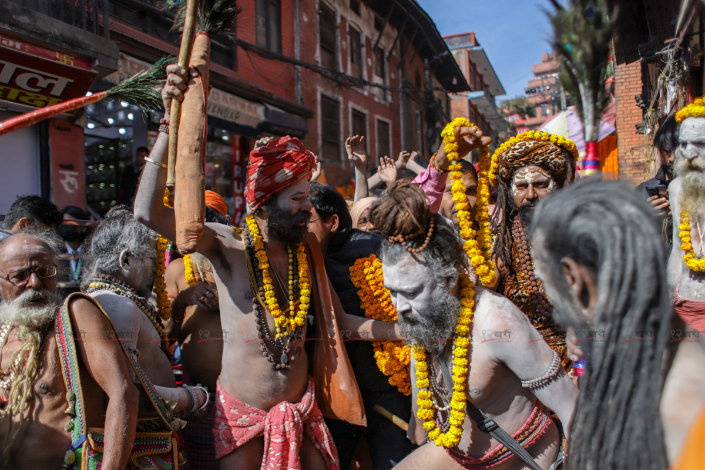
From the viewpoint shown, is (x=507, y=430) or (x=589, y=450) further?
(x=507, y=430)

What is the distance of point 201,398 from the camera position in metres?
2.65

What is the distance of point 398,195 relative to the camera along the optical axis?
7.16 feet

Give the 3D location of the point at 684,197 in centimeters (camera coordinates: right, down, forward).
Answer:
(188, -21, 277)

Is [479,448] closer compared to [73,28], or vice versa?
[479,448]

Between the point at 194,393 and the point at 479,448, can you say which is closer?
the point at 479,448

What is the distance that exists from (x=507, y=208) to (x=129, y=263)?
2.24 meters

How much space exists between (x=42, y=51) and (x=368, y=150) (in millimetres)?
11296

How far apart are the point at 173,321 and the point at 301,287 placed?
3.40 ft

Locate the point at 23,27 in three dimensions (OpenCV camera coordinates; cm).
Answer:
(-381, -241, 569)

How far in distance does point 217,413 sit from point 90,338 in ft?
2.77

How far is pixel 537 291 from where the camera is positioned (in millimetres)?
2740

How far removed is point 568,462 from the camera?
1.20 metres

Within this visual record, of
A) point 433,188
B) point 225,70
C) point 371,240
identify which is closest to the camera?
point 433,188

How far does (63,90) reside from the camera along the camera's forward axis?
20.8ft

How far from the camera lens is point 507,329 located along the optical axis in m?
2.07

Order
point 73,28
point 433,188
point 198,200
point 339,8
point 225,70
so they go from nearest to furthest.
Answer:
1. point 198,200
2. point 433,188
3. point 73,28
4. point 225,70
5. point 339,8

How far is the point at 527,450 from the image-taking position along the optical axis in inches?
85.6

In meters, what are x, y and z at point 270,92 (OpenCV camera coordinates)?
(-1.89, -3.29, 11.31)

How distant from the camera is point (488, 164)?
2.51m

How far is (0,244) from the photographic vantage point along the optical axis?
220 centimetres

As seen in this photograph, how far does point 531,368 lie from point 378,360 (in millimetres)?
1147

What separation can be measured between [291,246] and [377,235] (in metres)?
0.71
